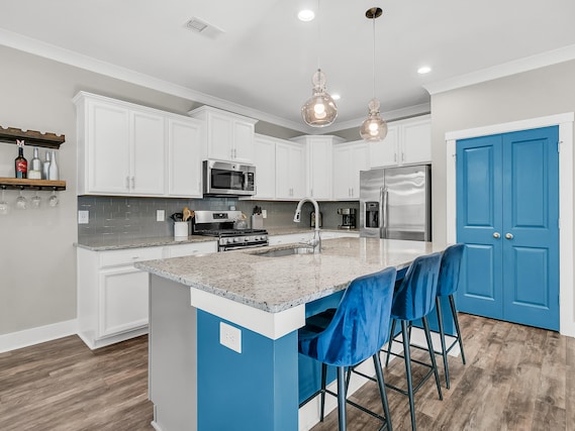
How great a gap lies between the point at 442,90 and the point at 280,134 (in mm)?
2579

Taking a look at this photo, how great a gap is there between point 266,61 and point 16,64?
225cm

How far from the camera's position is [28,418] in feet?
6.25

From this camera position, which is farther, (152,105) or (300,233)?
(300,233)

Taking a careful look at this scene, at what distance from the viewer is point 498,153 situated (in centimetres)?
346

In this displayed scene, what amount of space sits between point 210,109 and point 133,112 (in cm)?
89

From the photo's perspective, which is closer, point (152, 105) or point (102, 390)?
point (102, 390)

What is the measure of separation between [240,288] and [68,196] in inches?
109

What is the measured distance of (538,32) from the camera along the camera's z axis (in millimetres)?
2767

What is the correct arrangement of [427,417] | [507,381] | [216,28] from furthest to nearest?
1. [216,28]
2. [507,381]
3. [427,417]

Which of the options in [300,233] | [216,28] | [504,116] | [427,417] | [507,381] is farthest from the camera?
[300,233]

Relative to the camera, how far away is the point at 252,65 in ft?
11.2

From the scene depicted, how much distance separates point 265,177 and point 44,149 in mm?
2646

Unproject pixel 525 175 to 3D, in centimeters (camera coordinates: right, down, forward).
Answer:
(247, -42, 330)

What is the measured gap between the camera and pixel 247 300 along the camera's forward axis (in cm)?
114

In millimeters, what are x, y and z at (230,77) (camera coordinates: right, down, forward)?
(-648, -1586, 3687)

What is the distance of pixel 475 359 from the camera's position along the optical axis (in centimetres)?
259

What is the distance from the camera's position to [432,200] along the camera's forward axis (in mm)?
3974

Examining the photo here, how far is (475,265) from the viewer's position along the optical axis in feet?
11.9

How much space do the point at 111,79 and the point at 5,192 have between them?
151cm

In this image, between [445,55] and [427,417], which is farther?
[445,55]

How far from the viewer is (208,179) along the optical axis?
3.88 meters

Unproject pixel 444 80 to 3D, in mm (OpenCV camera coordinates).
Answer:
(1835, -1587, 3743)
